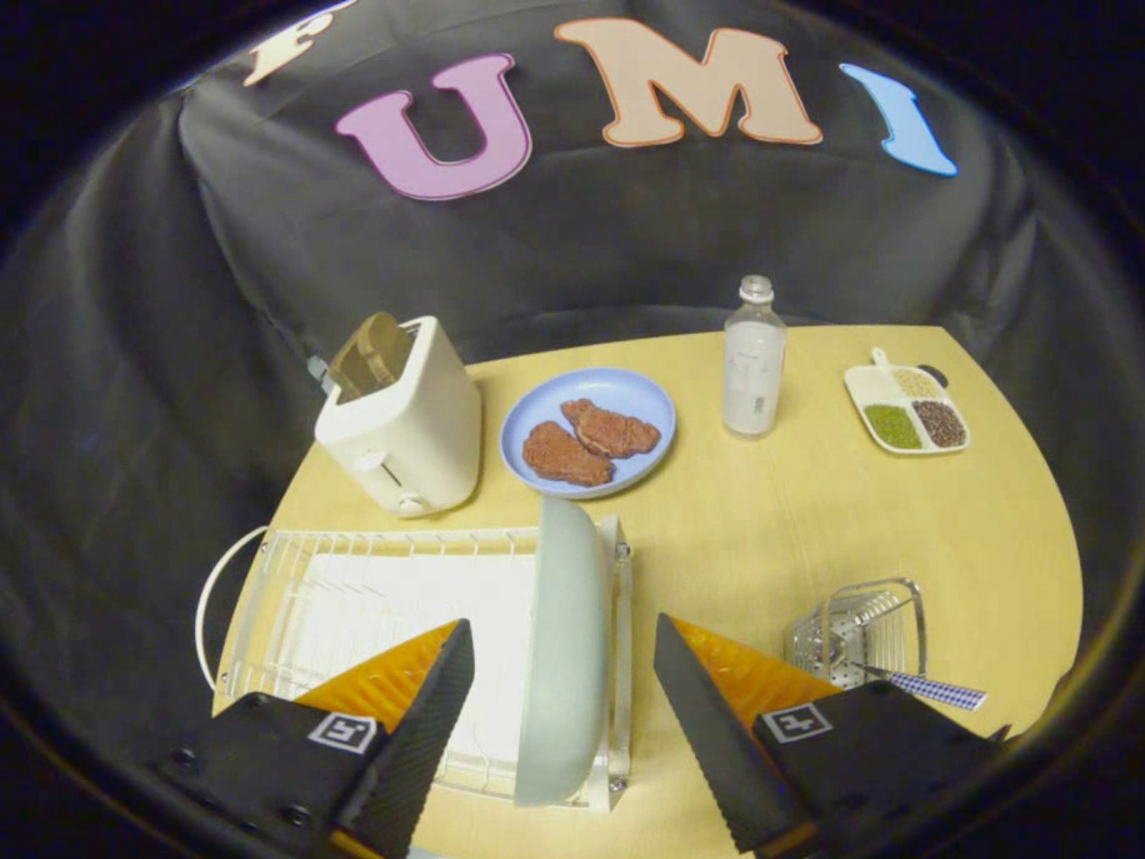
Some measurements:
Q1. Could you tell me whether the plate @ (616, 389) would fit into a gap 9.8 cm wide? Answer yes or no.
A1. No.

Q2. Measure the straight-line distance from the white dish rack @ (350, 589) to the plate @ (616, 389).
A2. 43.2 cm.

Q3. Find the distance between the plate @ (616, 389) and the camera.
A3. 51.4 cm.

